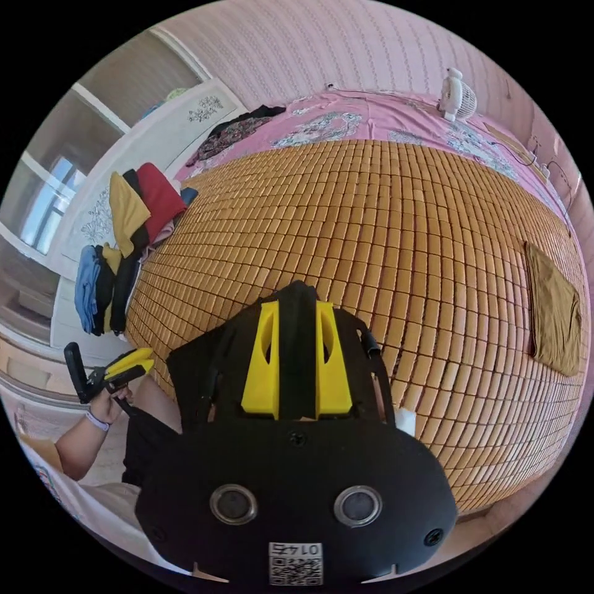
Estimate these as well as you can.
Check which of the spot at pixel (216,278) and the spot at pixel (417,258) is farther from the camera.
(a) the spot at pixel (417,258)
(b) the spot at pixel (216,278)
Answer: b
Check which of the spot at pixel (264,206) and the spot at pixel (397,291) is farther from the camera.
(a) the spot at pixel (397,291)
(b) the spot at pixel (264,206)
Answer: b
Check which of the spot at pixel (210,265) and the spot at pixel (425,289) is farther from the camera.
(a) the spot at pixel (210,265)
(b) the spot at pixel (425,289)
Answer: a
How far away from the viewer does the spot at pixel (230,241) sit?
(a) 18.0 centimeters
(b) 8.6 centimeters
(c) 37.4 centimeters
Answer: c
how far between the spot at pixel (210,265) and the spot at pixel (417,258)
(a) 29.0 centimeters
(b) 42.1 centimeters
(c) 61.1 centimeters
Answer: b
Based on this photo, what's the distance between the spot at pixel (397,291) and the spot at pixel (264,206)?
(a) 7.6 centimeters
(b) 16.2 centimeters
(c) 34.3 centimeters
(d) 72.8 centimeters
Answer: c
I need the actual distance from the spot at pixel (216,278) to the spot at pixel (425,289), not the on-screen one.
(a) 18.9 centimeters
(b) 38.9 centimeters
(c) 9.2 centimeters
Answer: b
